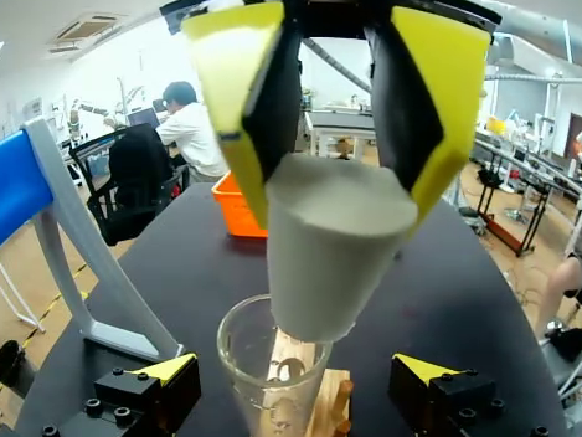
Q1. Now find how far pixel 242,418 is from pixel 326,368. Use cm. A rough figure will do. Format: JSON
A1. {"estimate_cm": 10}

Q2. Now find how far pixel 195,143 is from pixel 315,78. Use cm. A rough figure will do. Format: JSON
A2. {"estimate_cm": 377}

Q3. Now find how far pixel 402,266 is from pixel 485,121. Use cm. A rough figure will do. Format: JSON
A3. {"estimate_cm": 559}

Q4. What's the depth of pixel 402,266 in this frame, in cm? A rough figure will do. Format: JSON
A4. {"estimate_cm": 38}

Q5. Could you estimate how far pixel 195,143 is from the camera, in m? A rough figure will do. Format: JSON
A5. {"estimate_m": 1.63}

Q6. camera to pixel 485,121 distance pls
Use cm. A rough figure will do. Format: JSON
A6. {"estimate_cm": 397}

